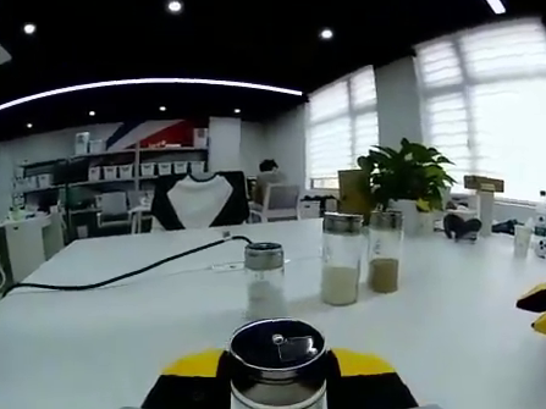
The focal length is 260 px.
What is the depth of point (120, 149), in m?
4.01
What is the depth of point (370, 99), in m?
2.86
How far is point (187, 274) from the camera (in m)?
0.47
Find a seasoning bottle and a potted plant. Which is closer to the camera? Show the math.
Seasoning bottle: at (341, 239), depth ≈ 32.0 cm
Potted plant: at (409, 176), depth ≈ 83.2 cm
Depths: 32.0 < 83.2
Answer: seasoning bottle
